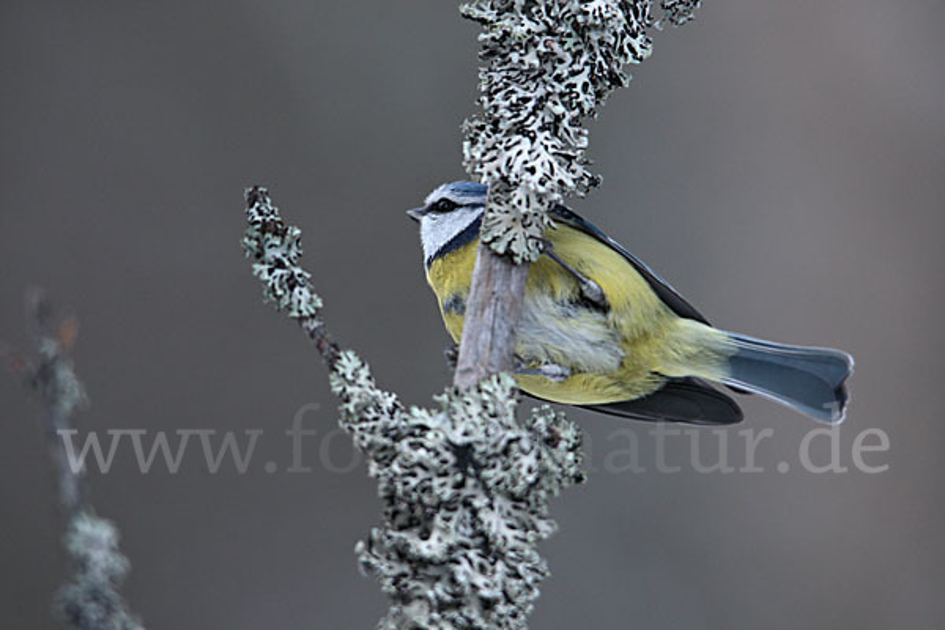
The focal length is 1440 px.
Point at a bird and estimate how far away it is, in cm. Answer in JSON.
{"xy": [619, 326], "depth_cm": 33.5}
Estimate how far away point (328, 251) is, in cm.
45.4
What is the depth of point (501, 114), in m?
0.262
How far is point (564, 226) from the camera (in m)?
0.337
